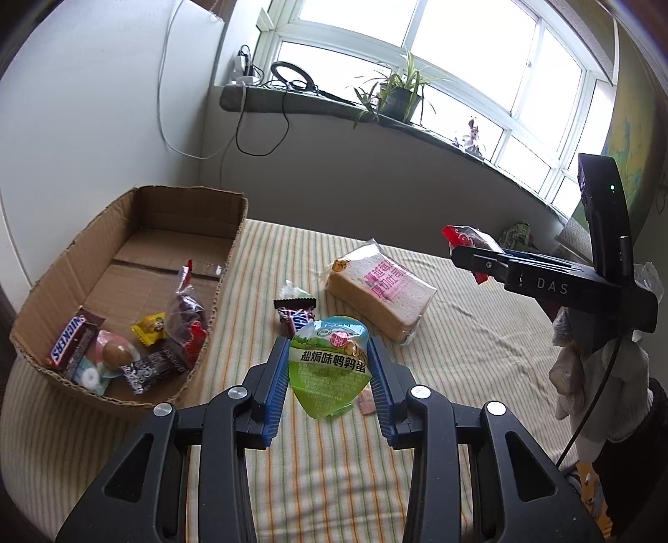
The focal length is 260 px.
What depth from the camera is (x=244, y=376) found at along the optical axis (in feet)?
0.604

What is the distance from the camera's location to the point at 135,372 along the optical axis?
0.455ft

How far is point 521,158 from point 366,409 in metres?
2.094

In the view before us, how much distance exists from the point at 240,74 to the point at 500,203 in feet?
3.251

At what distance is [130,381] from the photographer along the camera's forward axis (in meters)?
0.130

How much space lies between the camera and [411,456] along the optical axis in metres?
0.162

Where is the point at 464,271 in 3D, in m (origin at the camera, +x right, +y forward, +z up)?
(0.246, 0.422, 0.011)

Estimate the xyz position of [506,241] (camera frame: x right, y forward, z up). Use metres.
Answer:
(0.697, 0.827, 0.142)

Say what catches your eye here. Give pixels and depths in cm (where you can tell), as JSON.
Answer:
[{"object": "cardboard box", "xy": [222, 266]}, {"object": "green snack pouch", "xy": [330, 367], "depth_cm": 10.1}]

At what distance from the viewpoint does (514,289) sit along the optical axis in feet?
0.382

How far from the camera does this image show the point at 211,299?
0.755 ft

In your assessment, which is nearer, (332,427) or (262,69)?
(332,427)

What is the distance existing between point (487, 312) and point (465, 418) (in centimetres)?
34.8

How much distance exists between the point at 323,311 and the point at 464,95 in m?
1.637

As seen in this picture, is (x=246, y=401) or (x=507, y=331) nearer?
(x=246, y=401)

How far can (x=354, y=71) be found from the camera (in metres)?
1.046

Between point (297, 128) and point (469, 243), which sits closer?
point (469, 243)

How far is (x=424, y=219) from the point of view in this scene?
79.8 centimetres
